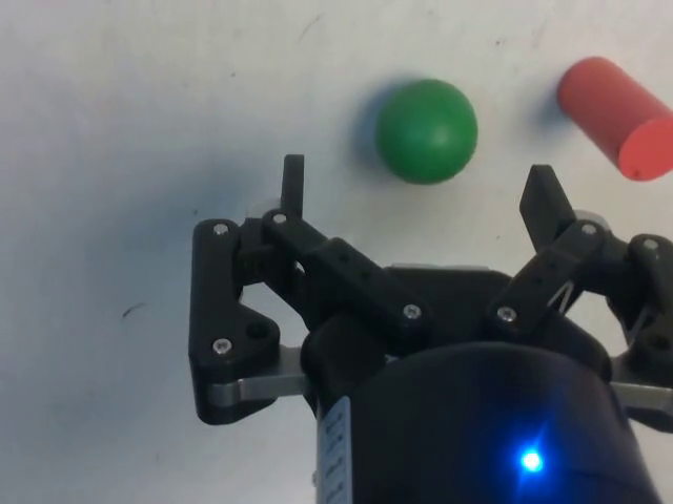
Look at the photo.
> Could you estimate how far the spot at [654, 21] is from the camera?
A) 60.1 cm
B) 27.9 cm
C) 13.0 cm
B) 27.9 cm
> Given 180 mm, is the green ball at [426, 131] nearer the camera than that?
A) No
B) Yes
A) No
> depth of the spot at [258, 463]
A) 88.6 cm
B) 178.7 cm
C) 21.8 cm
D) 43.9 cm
D) 43.9 cm
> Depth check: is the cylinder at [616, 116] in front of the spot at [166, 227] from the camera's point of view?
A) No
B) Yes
B) Yes
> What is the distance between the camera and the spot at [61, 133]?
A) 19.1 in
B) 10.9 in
B) 10.9 in
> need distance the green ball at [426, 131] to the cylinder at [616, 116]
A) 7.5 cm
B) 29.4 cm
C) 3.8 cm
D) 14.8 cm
A) 7.5 cm
